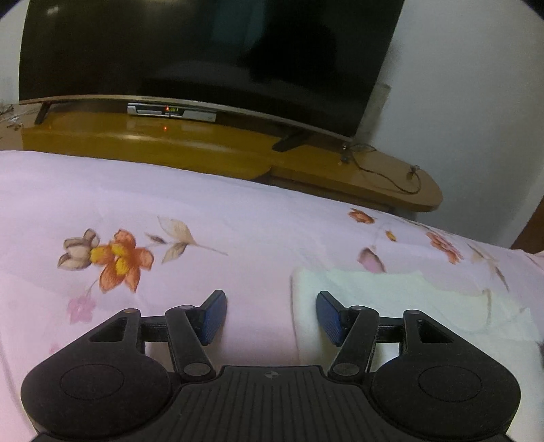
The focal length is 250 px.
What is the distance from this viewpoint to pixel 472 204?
3.721ft

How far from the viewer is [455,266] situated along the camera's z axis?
26.8cm

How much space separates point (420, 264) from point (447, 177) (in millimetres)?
1114

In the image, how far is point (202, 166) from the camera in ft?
1.692

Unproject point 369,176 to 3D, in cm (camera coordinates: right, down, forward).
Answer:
(27.4, -16.7, 67.5)

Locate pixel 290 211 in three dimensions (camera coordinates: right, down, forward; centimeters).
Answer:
(1.7, -2.3, 24.9)

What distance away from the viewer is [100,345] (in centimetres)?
6.1

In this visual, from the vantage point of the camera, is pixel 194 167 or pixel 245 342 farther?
pixel 194 167

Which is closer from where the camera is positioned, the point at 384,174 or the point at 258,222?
the point at 258,222

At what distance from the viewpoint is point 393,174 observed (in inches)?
29.87

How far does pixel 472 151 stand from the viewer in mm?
942

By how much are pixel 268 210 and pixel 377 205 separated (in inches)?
19.04

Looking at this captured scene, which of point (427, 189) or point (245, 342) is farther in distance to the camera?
point (427, 189)

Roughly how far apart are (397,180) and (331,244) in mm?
642

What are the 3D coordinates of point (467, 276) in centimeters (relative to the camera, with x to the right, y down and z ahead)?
(25.4, 5.4, 25.9)

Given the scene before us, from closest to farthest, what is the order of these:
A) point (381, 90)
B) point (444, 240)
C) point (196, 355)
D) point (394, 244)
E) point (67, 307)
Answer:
point (196, 355)
point (67, 307)
point (394, 244)
point (444, 240)
point (381, 90)

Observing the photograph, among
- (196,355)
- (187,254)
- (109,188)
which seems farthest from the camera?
(109,188)

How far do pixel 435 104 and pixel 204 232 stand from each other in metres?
1.129

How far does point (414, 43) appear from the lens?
2.183 ft

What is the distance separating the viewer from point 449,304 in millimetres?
202

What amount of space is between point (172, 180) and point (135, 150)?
0.390 metres

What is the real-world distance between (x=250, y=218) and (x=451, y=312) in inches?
8.35

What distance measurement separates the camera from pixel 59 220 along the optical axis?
0.491 ft
